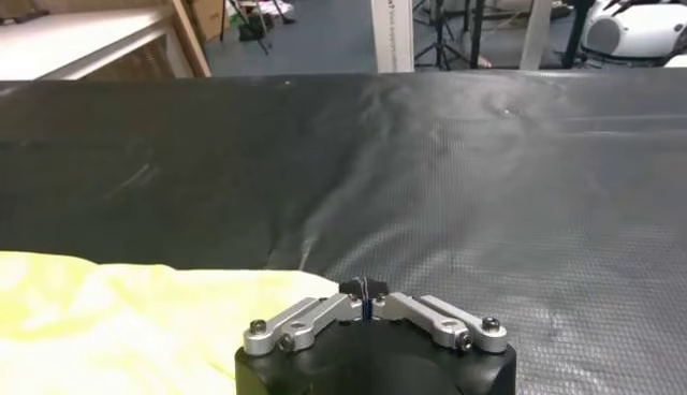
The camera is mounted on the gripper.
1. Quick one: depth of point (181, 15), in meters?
Roughly 1.12 meters
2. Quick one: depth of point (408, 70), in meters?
Roughly 1.12 meters
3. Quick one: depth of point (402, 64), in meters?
Roughly 1.12 meters
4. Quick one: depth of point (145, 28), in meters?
Roughly 1.03 meters
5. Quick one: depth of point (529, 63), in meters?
Roughly 1.27 meters
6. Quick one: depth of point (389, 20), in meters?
Roughly 1.04 meters
